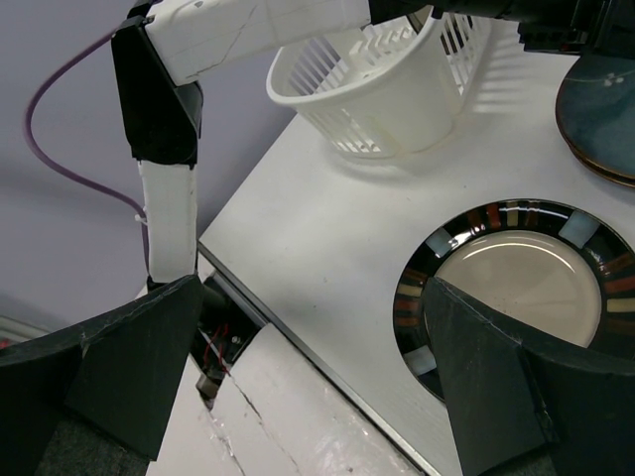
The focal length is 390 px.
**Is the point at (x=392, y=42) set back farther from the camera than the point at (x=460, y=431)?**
yes

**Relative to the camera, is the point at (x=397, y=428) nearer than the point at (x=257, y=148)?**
yes

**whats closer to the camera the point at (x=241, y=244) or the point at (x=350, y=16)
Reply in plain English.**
Looks like the point at (x=350, y=16).

